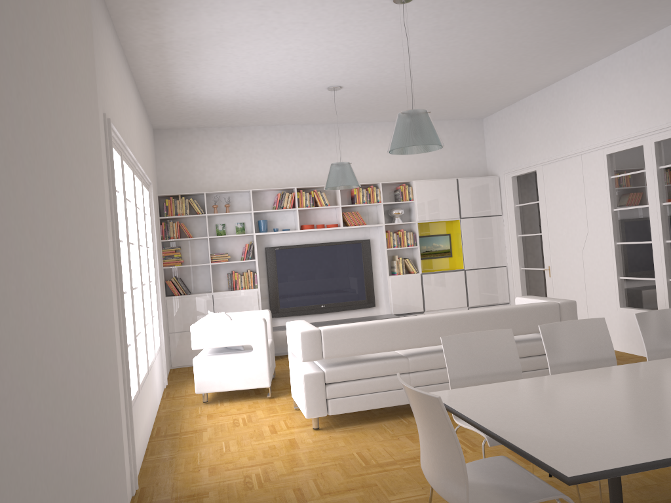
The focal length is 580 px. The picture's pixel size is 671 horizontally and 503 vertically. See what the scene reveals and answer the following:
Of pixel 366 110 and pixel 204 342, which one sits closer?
pixel 204 342

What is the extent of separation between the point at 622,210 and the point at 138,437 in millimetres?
5749

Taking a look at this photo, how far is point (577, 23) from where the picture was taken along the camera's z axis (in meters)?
5.65

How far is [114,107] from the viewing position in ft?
14.5

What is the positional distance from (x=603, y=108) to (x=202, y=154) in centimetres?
555

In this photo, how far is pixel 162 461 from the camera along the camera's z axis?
442cm

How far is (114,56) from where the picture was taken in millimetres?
4658

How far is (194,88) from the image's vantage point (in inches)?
266

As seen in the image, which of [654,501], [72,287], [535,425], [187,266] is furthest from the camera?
[187,266]

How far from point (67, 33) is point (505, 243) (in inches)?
330

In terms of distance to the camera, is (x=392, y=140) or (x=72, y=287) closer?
(x=72, y=287)

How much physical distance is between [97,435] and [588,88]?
7023 millimetres

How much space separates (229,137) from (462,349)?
6290mm

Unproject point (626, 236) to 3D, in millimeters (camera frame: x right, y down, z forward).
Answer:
(3408, -38, 6812)

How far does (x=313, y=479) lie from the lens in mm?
3834

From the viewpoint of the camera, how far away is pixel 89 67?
7.69 feet

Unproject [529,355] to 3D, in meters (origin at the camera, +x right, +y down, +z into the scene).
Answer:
(1.77, 1.06, 5.28)

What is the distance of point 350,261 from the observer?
9.08m

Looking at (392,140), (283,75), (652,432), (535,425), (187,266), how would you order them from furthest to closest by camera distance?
(187,266) > (283,75) > (392,140) > (535,425) > (652,432)

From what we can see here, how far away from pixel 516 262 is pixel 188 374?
521cm

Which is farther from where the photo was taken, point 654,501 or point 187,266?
point 187,266

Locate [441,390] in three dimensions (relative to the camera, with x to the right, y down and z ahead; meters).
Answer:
(0.92, 1.32, 5.07)

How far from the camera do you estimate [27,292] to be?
51.0 inches
